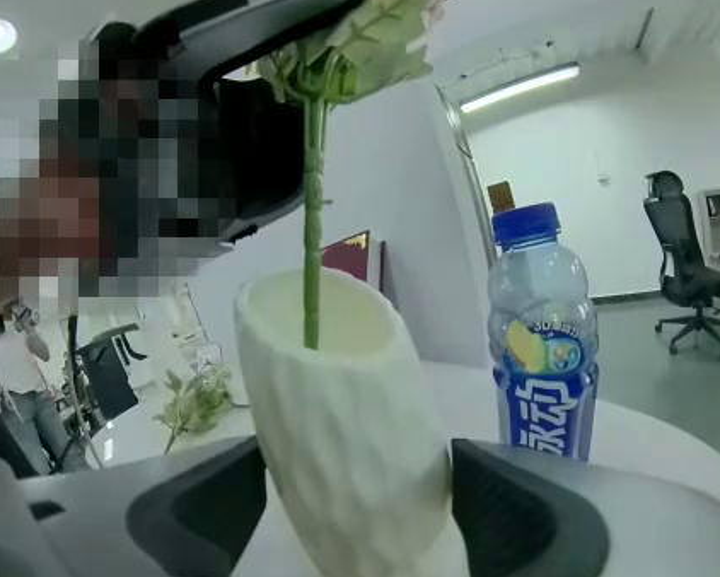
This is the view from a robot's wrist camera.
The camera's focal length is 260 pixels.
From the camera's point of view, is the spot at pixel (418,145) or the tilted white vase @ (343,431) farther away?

The spot at pixel (418,145).

